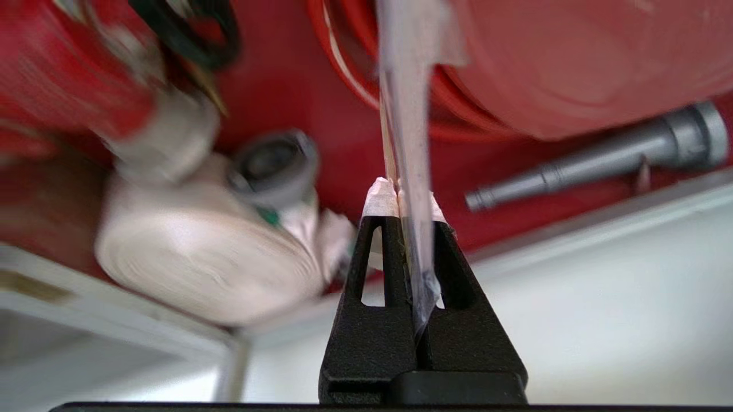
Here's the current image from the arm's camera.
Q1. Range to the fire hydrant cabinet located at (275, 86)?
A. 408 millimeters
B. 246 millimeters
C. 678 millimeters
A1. A

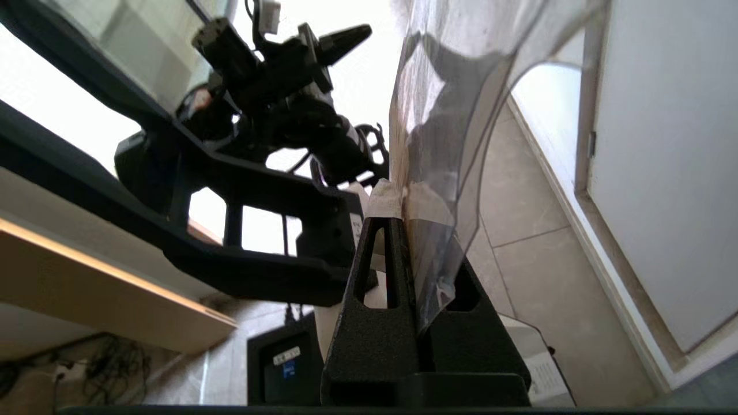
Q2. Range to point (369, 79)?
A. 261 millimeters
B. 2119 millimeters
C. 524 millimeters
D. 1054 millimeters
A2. B

